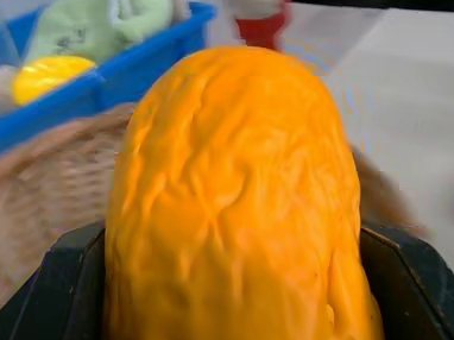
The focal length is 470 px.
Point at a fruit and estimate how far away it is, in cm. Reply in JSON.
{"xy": [244, 328], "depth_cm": 6.4}
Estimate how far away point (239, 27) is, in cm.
20.4
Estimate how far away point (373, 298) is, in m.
0.077
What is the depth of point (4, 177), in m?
0.230
